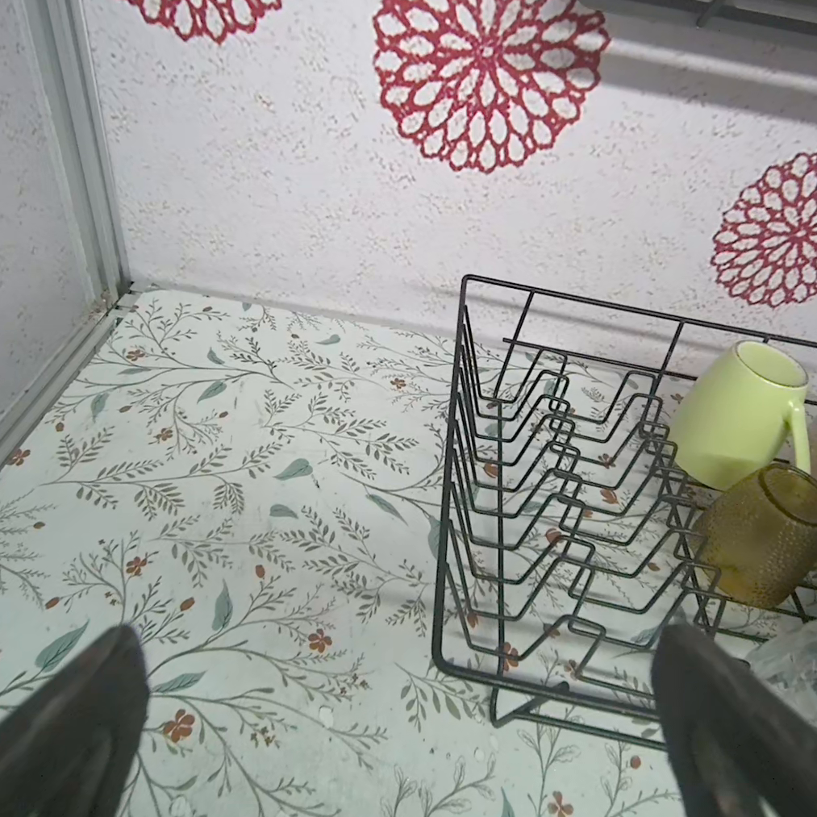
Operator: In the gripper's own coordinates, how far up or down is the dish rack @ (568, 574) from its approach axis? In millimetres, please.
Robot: You'd move 252 millimetres down.
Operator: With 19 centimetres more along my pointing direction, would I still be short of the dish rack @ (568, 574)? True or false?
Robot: True
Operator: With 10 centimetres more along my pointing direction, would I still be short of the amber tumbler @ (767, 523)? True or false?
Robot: True
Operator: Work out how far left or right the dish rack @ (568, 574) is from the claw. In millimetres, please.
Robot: About 130 millimetres right.
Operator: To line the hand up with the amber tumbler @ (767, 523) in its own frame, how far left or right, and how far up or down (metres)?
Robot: It's 0.251 metres right and 0.179 metres down.
